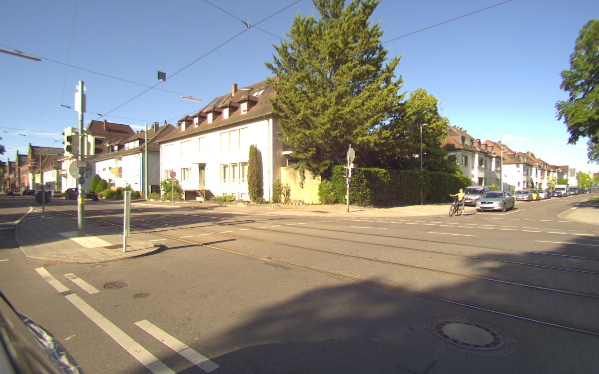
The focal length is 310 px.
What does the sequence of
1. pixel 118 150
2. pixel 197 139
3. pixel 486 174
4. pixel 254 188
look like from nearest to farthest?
pixel 254 188 → pixel 197 139 → pixel 486 174 → pixel 118 150

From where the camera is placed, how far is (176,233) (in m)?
10.6

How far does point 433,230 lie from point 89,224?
14087 mm

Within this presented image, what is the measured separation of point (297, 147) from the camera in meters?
21.3

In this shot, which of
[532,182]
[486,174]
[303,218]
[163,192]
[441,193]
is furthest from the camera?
[532,182]

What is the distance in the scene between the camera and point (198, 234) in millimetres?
10360

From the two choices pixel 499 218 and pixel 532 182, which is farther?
pixel 532 182

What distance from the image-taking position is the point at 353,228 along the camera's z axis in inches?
458

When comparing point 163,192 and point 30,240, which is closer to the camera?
point 30,240

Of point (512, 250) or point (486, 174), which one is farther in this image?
point (486, 174)

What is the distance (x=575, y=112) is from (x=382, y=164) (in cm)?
1273

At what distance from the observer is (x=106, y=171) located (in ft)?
187

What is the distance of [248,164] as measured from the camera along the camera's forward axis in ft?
87.1

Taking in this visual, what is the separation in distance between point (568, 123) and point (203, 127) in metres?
31.6

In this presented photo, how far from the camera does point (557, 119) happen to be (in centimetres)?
1988

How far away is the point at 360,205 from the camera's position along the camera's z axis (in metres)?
22.0

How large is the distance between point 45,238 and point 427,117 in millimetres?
35686

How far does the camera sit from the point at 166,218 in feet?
53.3

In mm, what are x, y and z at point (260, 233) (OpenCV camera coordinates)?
(-1108, 1532, 10215)

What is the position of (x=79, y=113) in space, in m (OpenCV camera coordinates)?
(-6.38, -2.10, 9.23)

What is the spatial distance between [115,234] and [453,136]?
4973cm

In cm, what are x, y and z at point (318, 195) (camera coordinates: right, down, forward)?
(182, 67, 2337)

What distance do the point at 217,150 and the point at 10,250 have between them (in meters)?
24.4
